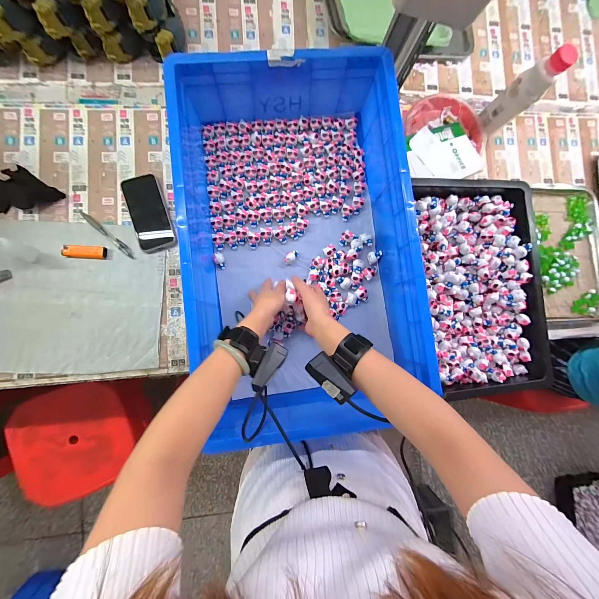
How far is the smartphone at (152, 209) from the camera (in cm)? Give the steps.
Opposite edges: (137, 176), (160, 251)
Actual size across the line of sight ≈ 16.8 cm
Apparent size = √((160 − 137)² + (251 − 176)²) = 78 px
Focal length ≈ 250 px
Distance = focal length × actual size ÷ apparent size = 250 × 16.8 ÷ 78 = 53.8 cm
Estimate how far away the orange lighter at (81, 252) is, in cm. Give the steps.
Opposite edges: (60, 251), (107, 253)
Actual size across the line of sight ≈ 9.7 cm
Apparent size = √((107 − 60)² + (253 − 251)²) = 47 px
Distance = focal length × actual size ÷ apparent size = 250 × 9.7 ÷ 47 = 51.6 cm
